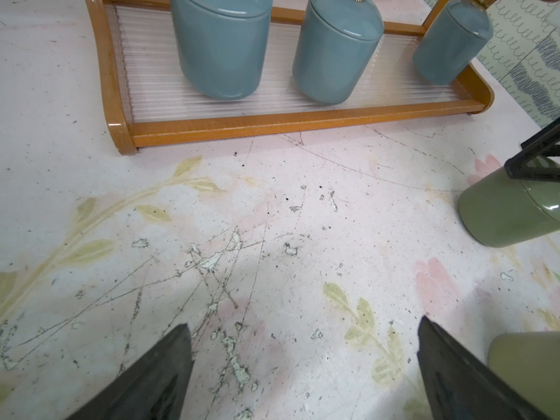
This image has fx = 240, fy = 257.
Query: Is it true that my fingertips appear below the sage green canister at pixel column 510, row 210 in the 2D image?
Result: yes
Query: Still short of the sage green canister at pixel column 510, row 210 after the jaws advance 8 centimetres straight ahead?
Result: yes
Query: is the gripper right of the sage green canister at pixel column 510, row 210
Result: no
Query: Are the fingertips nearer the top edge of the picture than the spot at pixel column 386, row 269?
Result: no
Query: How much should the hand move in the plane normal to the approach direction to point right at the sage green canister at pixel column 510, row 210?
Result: 20.1 centimetres to the right; 2.2 centimetres down
